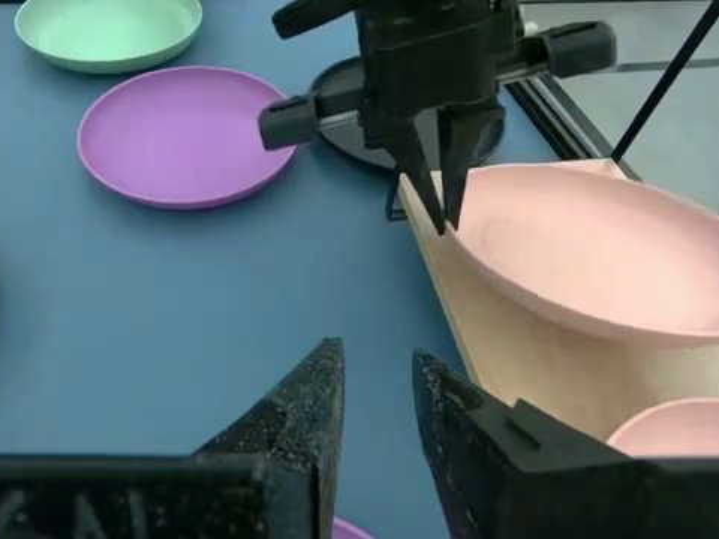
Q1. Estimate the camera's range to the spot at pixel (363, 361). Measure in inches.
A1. ~13 inches

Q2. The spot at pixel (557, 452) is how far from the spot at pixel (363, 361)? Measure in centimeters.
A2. ~28 centimeters

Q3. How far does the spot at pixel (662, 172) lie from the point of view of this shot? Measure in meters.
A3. ~1.90 meters

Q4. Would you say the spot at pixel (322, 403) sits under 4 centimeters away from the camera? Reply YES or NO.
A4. NO

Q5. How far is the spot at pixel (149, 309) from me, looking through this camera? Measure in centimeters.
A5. ~33 centimeters

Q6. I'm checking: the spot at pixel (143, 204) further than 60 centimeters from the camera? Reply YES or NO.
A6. NO

